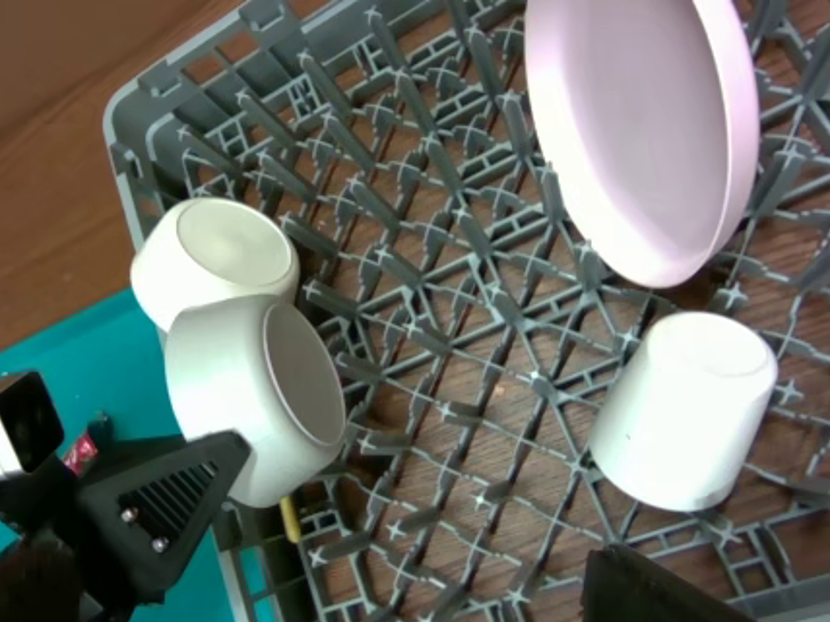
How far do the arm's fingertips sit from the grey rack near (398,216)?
39.8 cm

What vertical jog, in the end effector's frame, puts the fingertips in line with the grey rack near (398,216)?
down 3.5 cm

